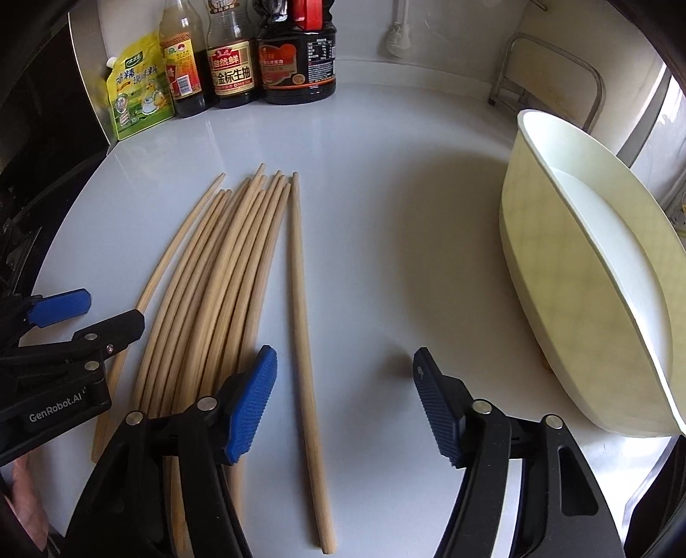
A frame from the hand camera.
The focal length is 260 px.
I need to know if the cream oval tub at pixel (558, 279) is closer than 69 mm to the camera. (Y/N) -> N
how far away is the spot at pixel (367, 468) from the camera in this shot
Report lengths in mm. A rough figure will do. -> It's about 101 mm away.
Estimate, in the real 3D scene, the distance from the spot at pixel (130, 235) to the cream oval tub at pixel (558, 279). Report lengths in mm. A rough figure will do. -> Estimated: 288 mm.
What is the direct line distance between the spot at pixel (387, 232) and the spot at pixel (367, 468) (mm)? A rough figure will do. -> That's roughly 135 mm.
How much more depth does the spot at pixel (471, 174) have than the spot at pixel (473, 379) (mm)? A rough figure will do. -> The spot at pixel (471, 174) is farther by 84 mm.
